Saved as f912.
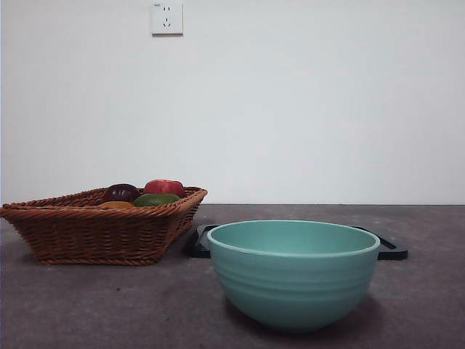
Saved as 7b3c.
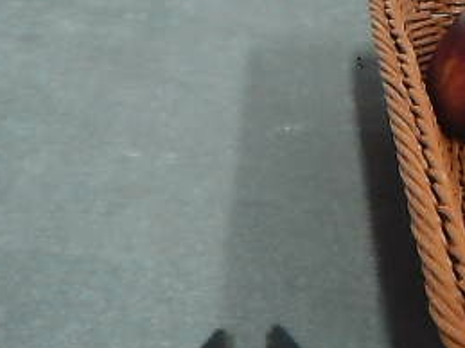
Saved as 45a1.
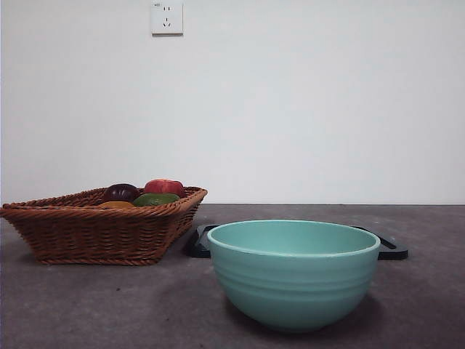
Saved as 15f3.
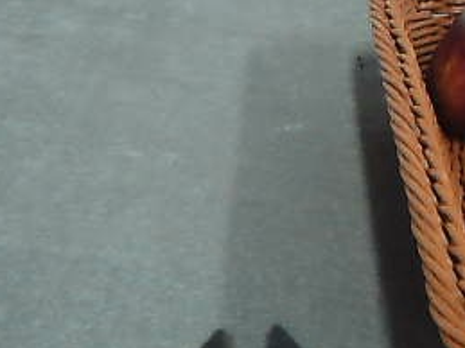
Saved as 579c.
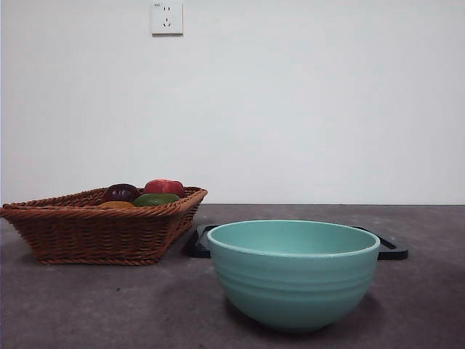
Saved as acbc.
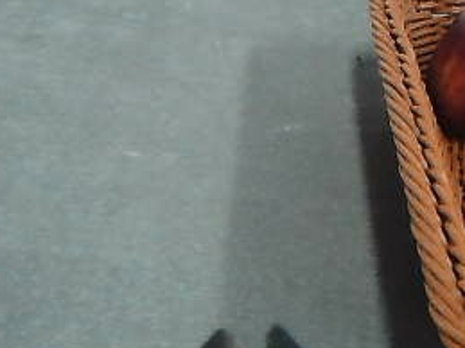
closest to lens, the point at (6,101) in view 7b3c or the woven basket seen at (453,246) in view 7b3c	woven basket seen at (453,246) in view 7b3c
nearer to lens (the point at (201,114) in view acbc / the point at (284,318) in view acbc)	point at (284,318) in view acbc
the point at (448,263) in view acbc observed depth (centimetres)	23.1
